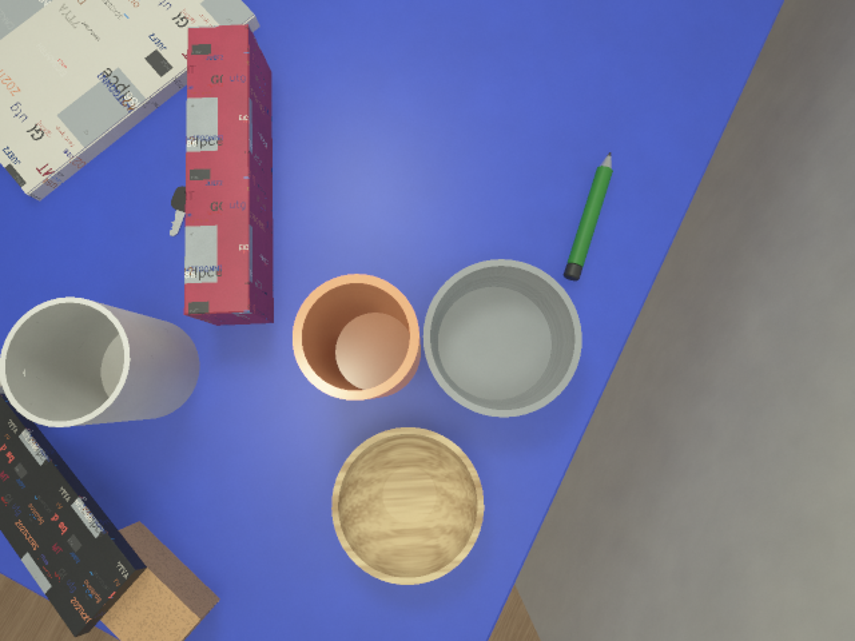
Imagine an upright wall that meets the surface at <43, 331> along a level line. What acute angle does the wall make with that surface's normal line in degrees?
90 degrees

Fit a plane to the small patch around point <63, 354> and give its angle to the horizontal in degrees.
90 degrees

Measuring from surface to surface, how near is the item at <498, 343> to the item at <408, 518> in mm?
23 mm

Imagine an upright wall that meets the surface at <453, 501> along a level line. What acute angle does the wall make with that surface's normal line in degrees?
43 degrees

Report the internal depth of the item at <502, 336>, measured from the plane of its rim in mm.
41 mm

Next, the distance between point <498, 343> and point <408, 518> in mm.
135 mm

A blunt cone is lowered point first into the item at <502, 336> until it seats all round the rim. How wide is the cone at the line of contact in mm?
92 mm

